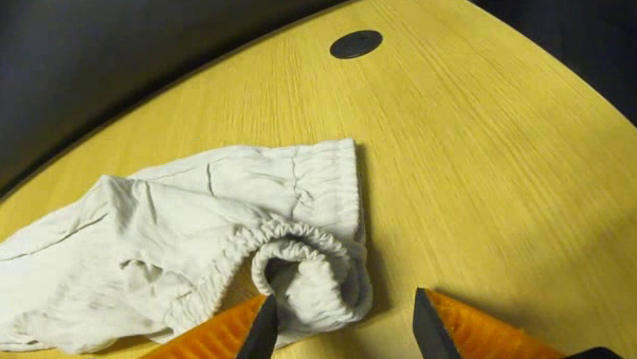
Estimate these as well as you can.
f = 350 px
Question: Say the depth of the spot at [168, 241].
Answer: 20.9 cm.

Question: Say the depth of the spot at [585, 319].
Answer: 11.3 cm.

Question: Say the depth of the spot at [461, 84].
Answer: 22.9 cm.

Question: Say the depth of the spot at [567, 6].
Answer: 30.8 cm.

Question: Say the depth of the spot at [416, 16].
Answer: 30.9 cm.

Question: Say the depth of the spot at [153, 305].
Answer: 18.7 cm.

